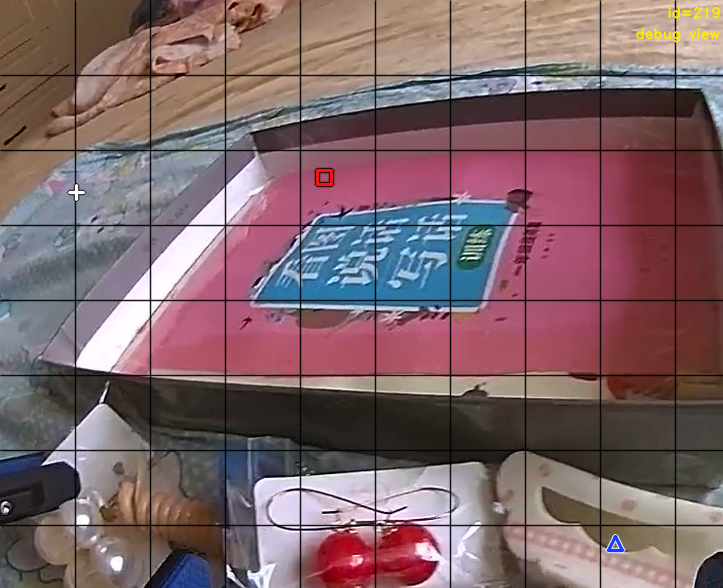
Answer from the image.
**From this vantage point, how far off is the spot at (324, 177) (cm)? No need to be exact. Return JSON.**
{"result_cm": 39}

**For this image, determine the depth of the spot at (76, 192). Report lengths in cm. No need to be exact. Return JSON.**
{"result_cm": 61}

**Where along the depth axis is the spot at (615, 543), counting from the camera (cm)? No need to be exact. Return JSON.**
{"result_cm": 14}

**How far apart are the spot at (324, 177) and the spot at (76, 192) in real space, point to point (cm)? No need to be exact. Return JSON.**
{"result_cm": 37}

